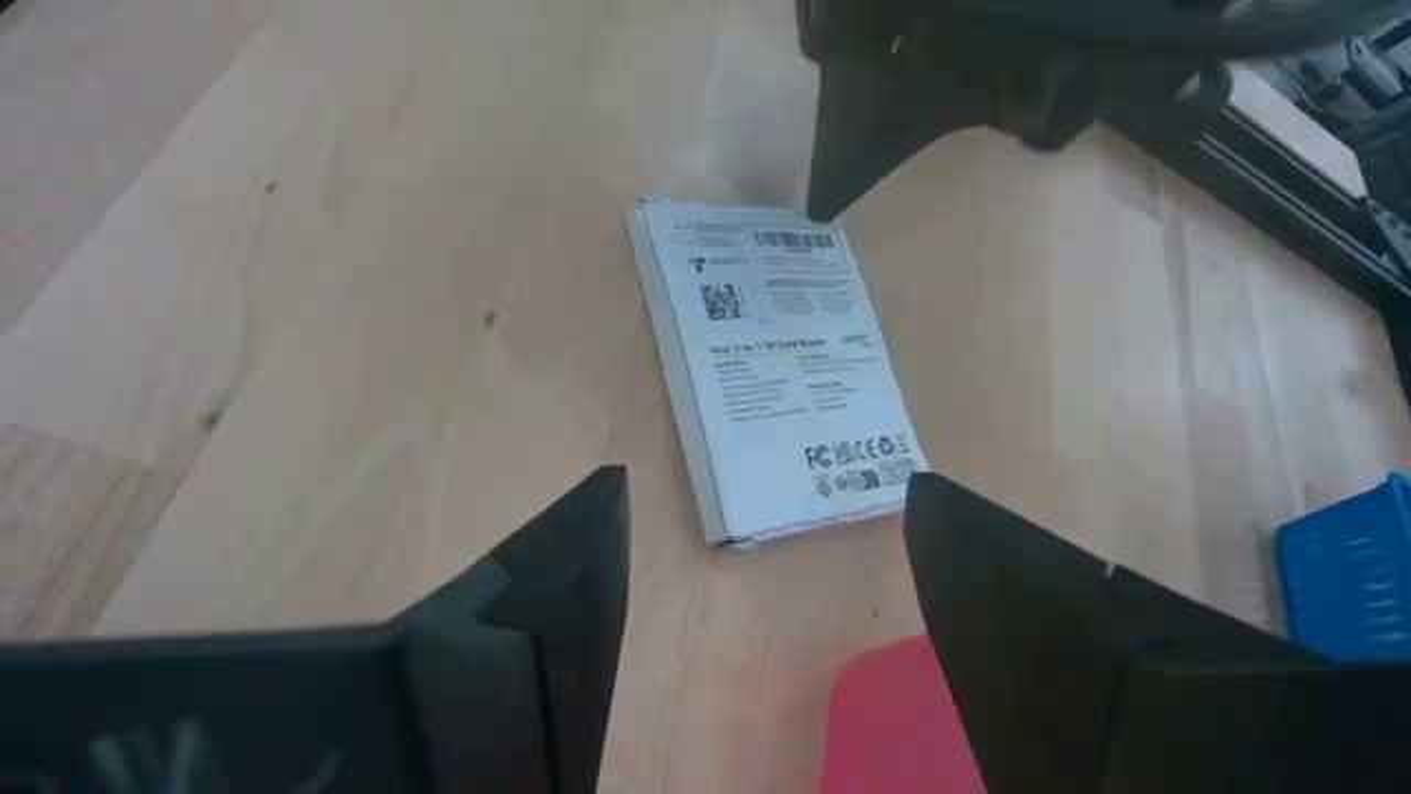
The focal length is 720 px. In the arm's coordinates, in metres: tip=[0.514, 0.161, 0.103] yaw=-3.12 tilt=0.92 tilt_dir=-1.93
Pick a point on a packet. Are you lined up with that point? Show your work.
Packet: at (770, 362)
Spot straight below the gripper: (575, 621)
Offset right in the picture ≈ 0.052 m
Offset up in the picture ≈ 0.083 m
Picture right, in the arm's axes = (cos(yaw), sin(yaw)) = (cos(-3.12), sin(-3.12)) = (-1.000, -0.022)
Picture up, in the arm's axes = (-sin(yaw), cos(yaw)) = (0.022, -1.000)
Move = offset right * picture right + offset up * picture up = 0.052 * (-1.000, -0.022) + 0.083 * (0.022, -1.000) = (-0.050, -0.084) m
Goal = tip + move = (0.514, 0.161) + (-0.050, -0.084) = (0.464, 0.077) m
Distance to move = sqrt((-0.050)^2 + (-0.084)^2) = 0.098 m
Lined up (within 0.02 m)? 0.098 >= 0.02, so no
